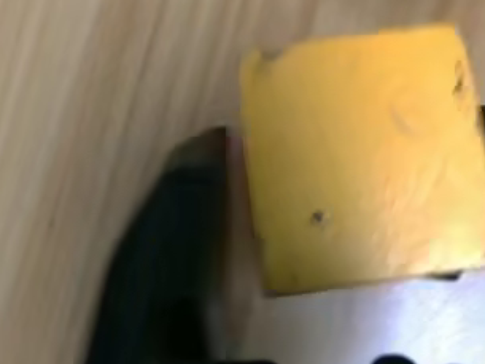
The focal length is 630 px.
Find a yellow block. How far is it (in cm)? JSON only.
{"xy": [369, 167], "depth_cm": 10.2}
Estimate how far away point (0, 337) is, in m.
0.208
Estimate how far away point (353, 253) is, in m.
0.100
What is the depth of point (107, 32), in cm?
23.4
